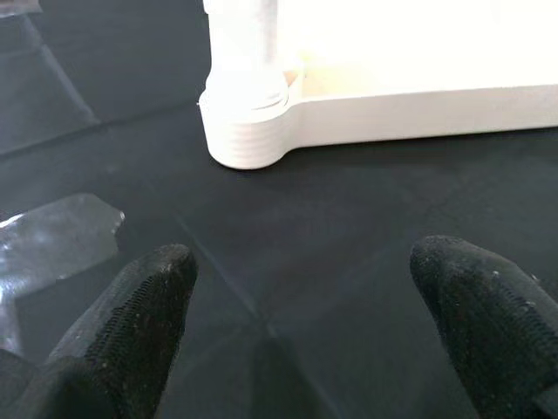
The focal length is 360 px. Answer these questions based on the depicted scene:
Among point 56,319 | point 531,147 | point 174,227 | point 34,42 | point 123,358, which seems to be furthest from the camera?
point 34,42

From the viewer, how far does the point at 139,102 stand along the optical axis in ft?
0.93

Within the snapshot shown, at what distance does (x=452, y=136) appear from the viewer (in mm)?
259

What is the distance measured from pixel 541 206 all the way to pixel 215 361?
0.21m

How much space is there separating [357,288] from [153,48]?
0.33m

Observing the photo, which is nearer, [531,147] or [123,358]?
[123,358]

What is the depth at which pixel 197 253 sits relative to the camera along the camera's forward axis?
17.9 centimetres

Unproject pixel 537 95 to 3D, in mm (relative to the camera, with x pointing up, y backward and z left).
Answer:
(75, -231, -168)

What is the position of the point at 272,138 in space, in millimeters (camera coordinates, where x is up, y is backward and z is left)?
(43, -215, 6)

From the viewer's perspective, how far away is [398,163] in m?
0.24

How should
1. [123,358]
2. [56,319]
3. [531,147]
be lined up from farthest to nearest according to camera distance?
[531,147] > [56,319] > [123,358]

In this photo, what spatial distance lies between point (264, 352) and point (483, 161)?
0.20 m

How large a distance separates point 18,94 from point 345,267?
29.8cm

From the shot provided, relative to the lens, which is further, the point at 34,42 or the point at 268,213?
the point at 34,42

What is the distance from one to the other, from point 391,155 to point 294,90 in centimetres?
8.0

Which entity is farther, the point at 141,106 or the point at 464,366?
the point at 141,106

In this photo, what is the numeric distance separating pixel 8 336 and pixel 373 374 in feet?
0.49

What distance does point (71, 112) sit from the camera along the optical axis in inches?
10.66

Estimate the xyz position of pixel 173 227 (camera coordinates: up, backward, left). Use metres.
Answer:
(-0.009, -0.190, 0.058)

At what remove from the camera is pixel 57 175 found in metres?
0.22

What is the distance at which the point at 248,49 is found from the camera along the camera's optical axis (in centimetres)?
18.6

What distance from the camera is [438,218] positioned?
0.20 metres

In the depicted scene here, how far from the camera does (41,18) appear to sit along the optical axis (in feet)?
1.36
